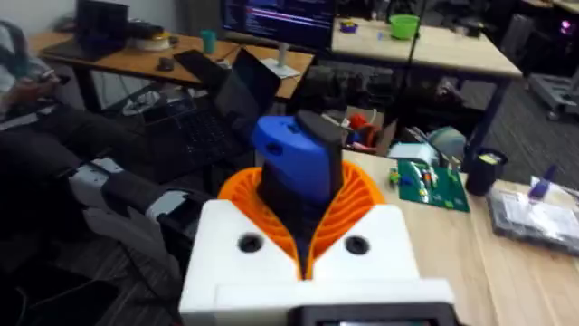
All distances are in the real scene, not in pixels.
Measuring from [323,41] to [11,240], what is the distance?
1786 millimetres

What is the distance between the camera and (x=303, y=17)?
1472 mm

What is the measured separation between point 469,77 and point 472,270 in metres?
1.935

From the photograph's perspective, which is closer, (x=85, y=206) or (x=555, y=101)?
(x=85, y=206)

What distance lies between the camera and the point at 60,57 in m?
1.529

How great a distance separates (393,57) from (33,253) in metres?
2.311

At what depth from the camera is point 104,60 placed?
1555mm

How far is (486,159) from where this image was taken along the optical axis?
832mm

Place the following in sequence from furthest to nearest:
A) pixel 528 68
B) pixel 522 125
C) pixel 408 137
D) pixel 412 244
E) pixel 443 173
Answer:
1. pixel 528 68
2. pixel 522 125
3. pixel 408 137
4. pixel 443 173
5. pixel 412 244

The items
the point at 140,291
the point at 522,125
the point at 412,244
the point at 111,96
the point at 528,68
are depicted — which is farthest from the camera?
the point at 528,68

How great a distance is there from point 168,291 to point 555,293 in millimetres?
1400

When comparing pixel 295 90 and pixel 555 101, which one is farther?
pixel 555 101

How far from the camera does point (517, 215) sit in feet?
2.547

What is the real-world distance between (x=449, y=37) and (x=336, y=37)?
43.66 inches

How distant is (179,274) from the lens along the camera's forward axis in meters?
0.454

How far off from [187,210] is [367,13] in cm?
366.1

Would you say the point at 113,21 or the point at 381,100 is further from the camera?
the point at 381,100

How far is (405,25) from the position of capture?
258.7cm

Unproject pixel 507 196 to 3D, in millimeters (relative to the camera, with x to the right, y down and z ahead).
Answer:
(539, 97, 832)

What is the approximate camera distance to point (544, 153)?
2964mm

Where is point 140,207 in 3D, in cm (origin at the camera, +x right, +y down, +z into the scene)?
(-20.3, 6.6, 44.0)

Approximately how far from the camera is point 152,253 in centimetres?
48.2

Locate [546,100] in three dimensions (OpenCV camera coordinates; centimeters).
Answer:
(300.9, -68.3, 392.6)
